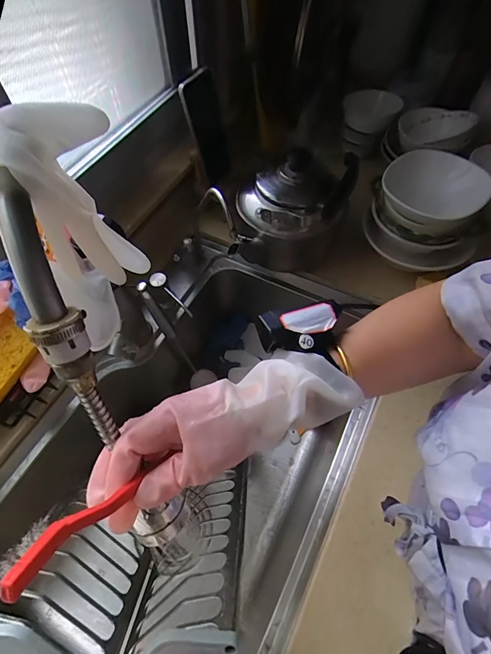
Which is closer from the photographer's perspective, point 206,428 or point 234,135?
point 206,428

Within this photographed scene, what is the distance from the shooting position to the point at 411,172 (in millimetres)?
600

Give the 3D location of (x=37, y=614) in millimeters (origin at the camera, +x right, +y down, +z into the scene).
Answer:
(-326, 452, 523)

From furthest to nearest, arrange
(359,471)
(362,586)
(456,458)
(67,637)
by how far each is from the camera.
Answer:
(67,637)
(359,471)
(362,586)
(456,458)

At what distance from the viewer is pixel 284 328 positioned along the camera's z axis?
28.9cm

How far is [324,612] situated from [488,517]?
27.7 centimetres

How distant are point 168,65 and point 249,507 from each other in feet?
2.606

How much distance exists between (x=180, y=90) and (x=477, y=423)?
0.587 metres

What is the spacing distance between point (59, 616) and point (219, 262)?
0.661 meters

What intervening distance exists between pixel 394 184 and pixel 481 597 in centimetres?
59.0

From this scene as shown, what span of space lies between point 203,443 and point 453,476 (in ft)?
0.560

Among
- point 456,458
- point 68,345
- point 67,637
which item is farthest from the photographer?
point 67,637

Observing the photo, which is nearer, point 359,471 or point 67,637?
point 359,471

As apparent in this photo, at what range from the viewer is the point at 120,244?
11.47 inches

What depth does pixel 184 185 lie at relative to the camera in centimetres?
65.7

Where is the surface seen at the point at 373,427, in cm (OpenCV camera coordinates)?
(17.5, 13.9, 48.0)

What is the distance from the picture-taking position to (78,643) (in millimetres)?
519

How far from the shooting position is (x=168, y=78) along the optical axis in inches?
24.33

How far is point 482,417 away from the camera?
0.230 meters

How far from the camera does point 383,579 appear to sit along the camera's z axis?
397 mm

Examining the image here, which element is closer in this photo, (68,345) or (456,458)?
(68,345)

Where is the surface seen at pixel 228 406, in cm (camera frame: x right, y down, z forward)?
(-1.3, 5.9, 25.3)

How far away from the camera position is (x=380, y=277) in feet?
2.027
